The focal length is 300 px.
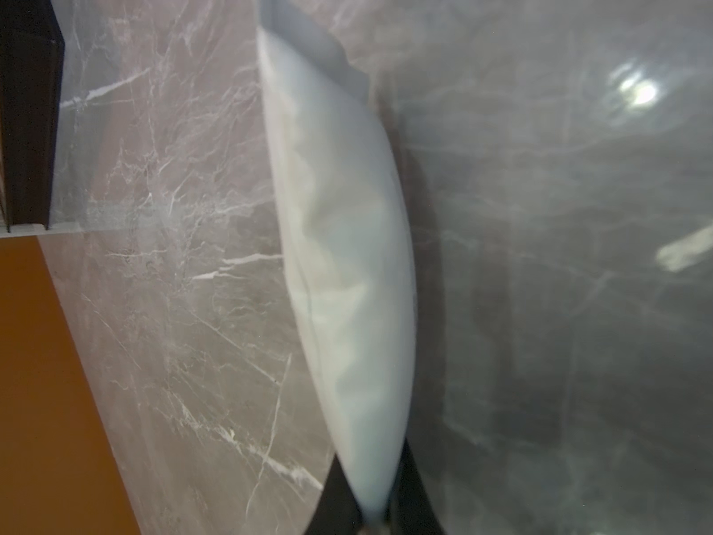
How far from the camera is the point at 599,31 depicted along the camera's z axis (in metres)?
0.055

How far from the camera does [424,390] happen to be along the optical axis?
9.5 cm

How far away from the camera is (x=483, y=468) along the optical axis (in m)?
0.087

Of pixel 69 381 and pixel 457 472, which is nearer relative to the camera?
pixel 457 472

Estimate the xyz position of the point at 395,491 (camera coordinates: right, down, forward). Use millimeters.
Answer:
(9, 46, 66)

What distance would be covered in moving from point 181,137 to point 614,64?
184 millimetres

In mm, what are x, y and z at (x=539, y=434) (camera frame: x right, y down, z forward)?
(47, 40, 75)

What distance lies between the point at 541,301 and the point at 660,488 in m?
0.044

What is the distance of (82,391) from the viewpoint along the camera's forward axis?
0.474 metres

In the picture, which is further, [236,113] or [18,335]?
[18,335]

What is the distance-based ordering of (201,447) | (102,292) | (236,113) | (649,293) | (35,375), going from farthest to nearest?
(35,375), (102,292), (201,447), (236,113), (649,293)

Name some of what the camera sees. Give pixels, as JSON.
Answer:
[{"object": "pale toothpaste tube", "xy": [345, 258]}]

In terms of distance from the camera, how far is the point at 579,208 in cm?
6.2

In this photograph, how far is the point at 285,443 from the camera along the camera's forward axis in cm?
15.2

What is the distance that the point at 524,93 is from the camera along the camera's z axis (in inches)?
2.54

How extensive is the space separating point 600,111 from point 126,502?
0.623 metres

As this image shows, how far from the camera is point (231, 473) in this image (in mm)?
199
